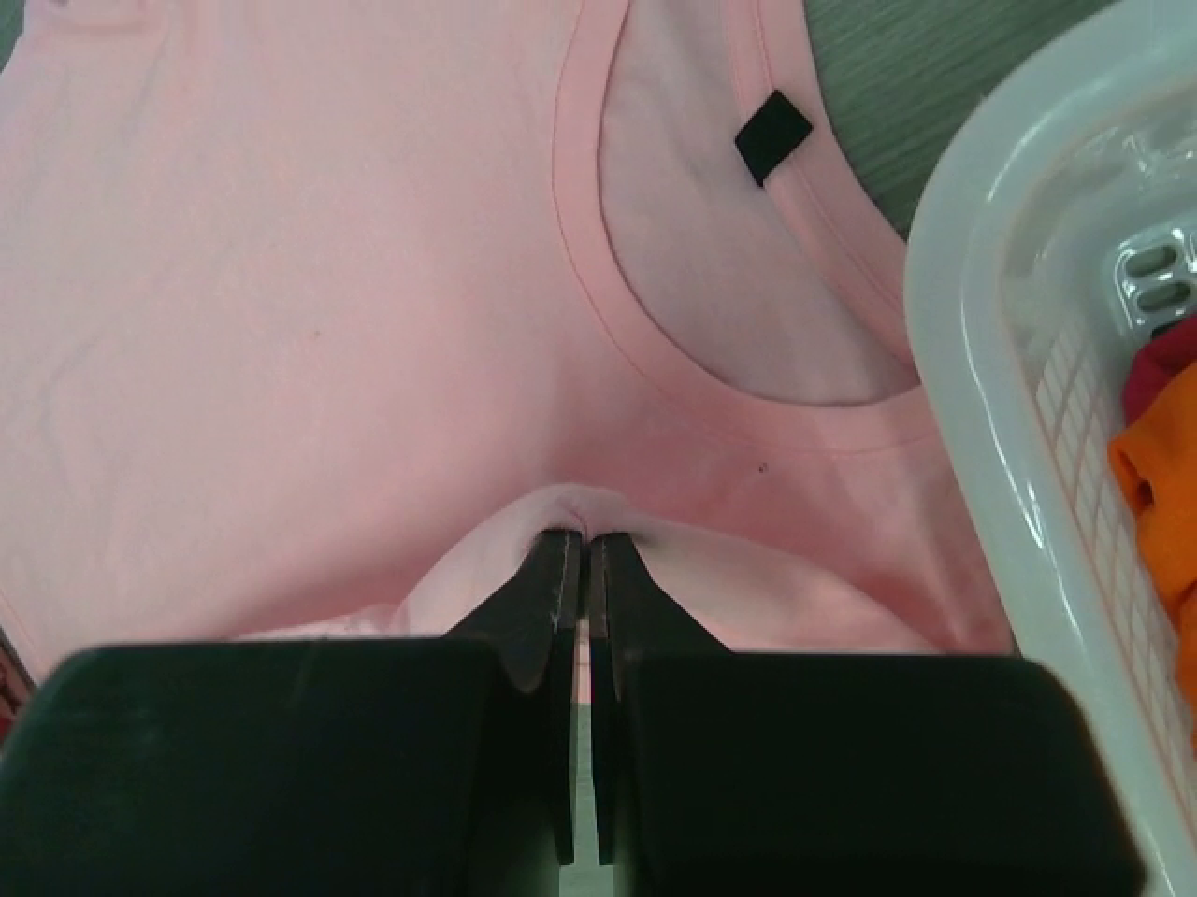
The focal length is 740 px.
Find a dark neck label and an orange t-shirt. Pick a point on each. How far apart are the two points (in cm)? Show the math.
Dark neck label: pixel (771, 137), depth ≈ 21.2 cm
Orange t-shirt: pixel (1160, 486), depth ≈ 15.3 cm
Difference across the image ≈ 12.0 cm
Depth difference = 21.2 − 15.3 = 5.9 cm
Distance = √(difference across the image² + depth difference²) = √(12.0² + 5.9²) = 13.4 cm
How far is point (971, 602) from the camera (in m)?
0.230
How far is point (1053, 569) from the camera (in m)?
0.118
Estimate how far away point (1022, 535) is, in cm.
11.8
